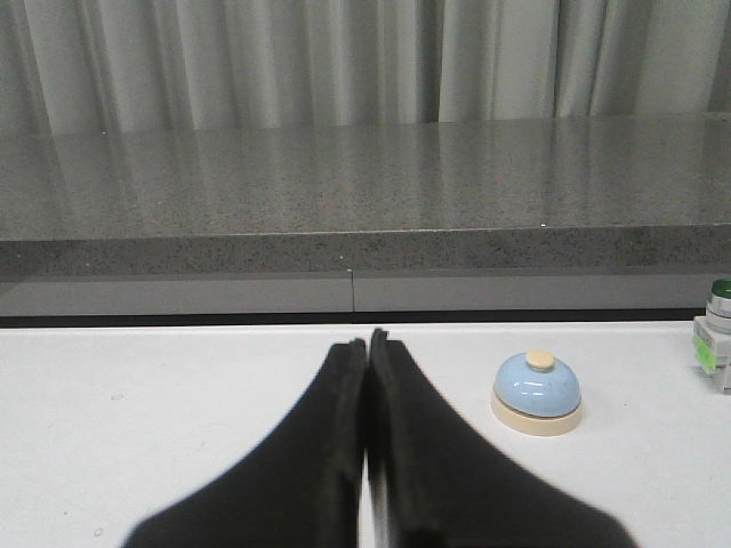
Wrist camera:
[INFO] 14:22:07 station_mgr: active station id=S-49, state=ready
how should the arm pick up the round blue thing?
Grip it by its sides, gently.
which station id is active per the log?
The active station id is S-49.
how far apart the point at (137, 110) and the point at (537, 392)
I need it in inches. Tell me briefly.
~39.9 in
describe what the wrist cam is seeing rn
A white tabletop with a dark gripper reaching in from the bottom of the frame. On the right there's a round light blue dome on a tan base, and a white and green item is partly cut off at the edge. Behind the table is a speckled grey-brown stone-like surface with a grey curtain at the back.
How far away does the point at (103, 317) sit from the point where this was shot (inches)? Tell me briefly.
Somewhere near 23.0 in.
